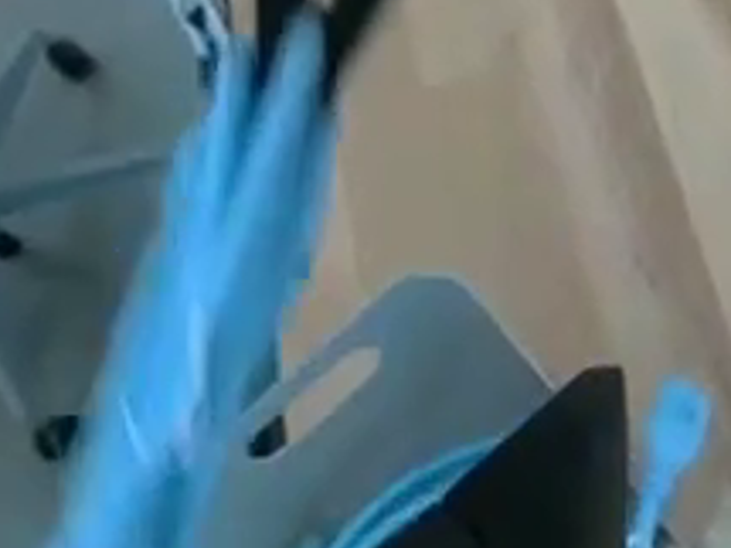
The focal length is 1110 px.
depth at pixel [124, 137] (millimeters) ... 1747
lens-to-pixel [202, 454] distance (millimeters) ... 212
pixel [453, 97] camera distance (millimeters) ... 487
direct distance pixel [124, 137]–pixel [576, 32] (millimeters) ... 1354
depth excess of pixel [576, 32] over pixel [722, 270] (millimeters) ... 69
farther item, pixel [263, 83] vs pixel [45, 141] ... pixel [45, 141]
